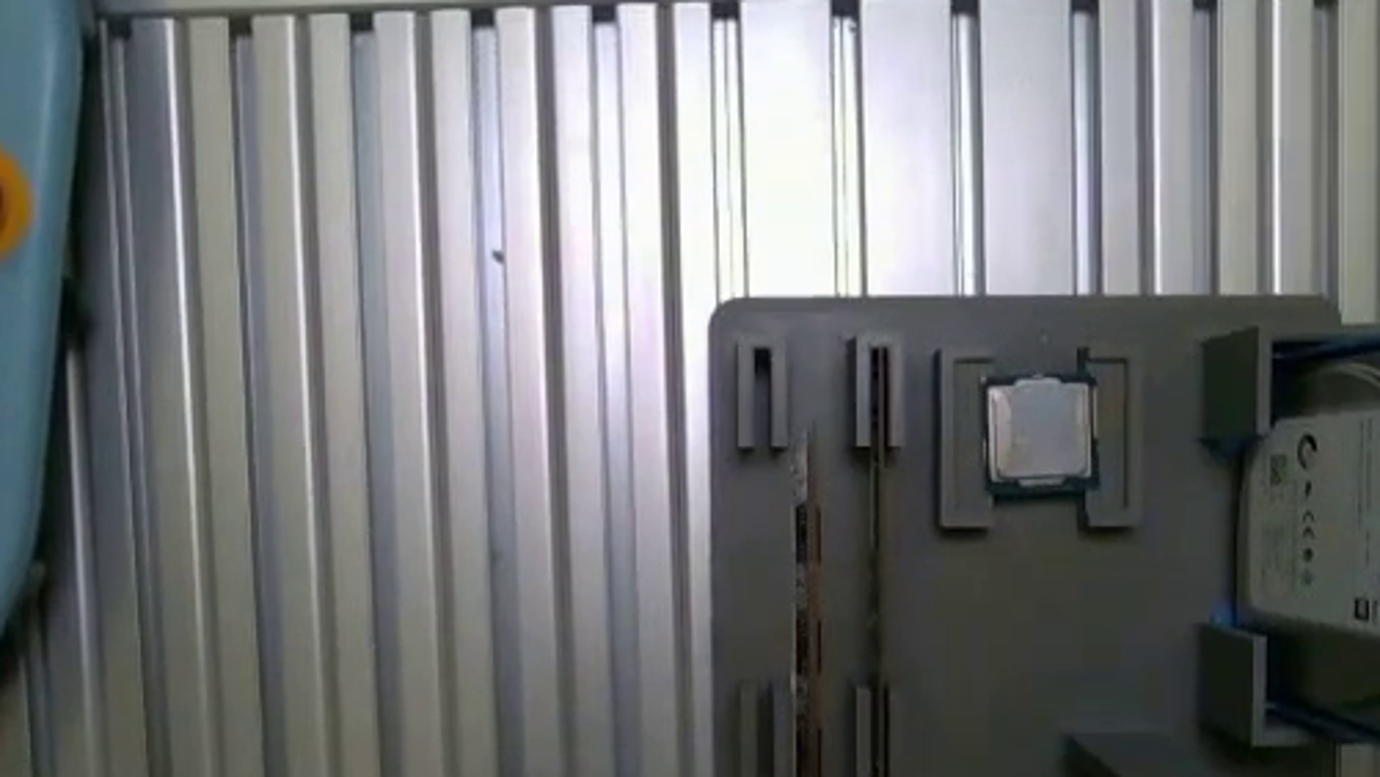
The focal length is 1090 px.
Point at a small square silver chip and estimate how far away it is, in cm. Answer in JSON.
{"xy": [1039, 417], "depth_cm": 34.1}
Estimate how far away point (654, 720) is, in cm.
36.1
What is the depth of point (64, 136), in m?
0.321
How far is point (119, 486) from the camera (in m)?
0.357
